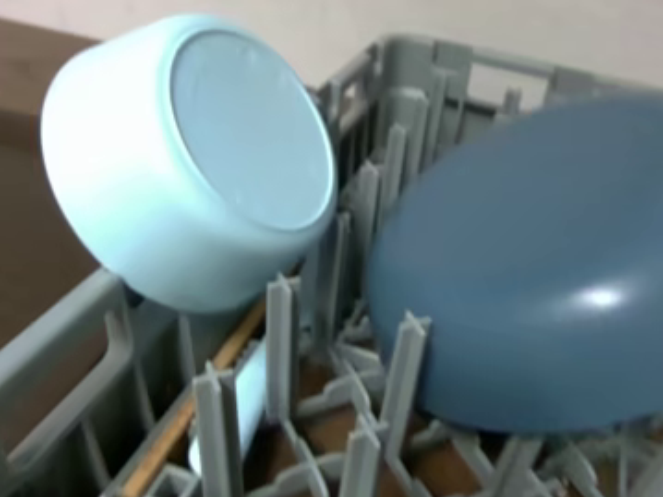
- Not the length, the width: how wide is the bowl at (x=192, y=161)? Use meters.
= 0.109
